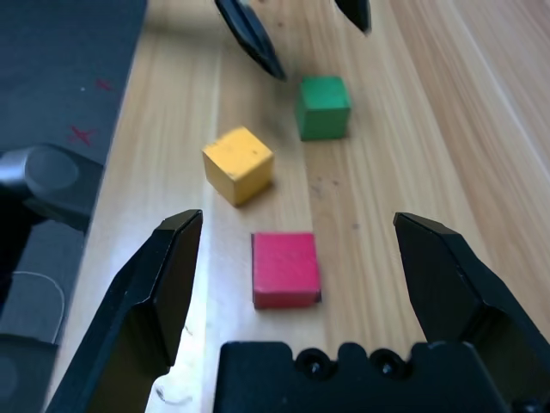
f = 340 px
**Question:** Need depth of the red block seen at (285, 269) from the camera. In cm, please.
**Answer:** approximately 21.0 cm

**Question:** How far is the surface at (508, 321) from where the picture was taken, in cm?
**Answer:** approximately 7.5 cm

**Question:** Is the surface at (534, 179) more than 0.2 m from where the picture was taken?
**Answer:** yes

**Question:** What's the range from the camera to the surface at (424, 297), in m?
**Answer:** approximately 0.105 m

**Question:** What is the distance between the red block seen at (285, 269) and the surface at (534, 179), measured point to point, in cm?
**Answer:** approximately 25.4 cm

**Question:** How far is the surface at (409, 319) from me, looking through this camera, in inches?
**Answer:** approximately 9.2 in

